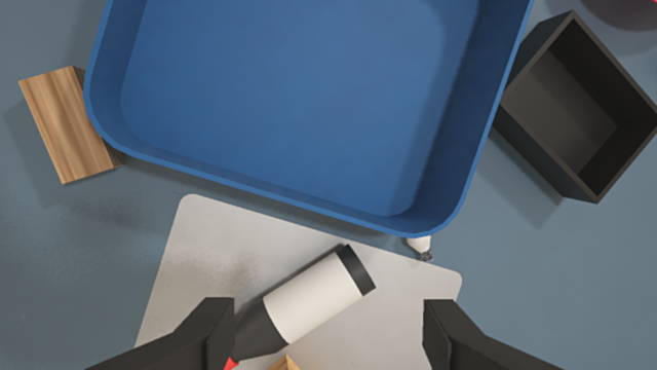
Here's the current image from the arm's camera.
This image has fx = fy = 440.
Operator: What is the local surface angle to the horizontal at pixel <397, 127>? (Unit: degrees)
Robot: roughly 0 deg
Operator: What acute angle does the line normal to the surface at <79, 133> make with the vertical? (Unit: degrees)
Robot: roughly 0 deg
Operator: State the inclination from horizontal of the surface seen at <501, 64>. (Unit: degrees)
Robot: roughly 89 deg
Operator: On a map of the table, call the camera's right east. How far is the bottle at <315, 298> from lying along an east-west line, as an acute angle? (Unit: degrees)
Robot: roughly 31 deg
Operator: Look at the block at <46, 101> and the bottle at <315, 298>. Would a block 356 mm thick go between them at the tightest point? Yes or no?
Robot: no
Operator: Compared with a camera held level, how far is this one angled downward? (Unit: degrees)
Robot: roughly 78 deg
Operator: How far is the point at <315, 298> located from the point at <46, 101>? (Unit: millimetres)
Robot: roughly 269 mm
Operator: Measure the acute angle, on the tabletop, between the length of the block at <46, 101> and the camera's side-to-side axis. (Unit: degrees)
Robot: roughly 72 deg
